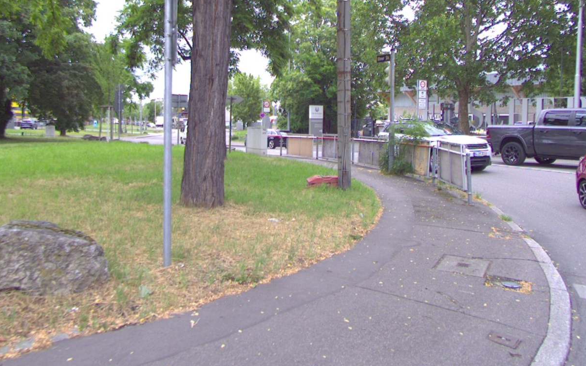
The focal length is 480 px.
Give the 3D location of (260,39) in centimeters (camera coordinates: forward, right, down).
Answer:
(1595, -109, -464)

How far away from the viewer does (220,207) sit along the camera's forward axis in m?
7.48

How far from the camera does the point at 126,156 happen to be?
1544 centimetres

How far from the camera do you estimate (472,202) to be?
991 centimetres

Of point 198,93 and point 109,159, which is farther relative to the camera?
point 109,159

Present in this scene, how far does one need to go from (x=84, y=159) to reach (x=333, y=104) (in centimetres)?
3101

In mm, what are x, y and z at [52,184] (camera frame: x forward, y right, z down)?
(9039, -4683, 42)

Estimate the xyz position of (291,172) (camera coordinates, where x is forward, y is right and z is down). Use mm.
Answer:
(12089, -65, -258)

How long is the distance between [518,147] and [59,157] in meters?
15.7

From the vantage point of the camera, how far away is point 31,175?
10071 mm

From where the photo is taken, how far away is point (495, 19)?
37.4 m

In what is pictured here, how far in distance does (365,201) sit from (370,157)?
7662mm

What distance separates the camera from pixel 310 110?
136 feet

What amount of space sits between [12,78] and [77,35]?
4654 mm

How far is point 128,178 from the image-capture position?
34.2ft

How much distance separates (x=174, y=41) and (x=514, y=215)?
690 centimetres

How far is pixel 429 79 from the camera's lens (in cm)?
3451

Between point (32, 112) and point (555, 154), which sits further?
point (32, 112)

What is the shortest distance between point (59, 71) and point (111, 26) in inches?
562

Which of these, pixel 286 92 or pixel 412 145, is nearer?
pixel 412 145

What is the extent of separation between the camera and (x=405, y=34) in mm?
35201

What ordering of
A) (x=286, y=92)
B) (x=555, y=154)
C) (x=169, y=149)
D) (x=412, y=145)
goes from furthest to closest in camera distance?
1. (x=286, y=92)
2. (x=555, y=154)
3. (x=412, y=145)
4. (x=169, y=149)

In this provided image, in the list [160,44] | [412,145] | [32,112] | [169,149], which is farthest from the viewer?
[32,112]
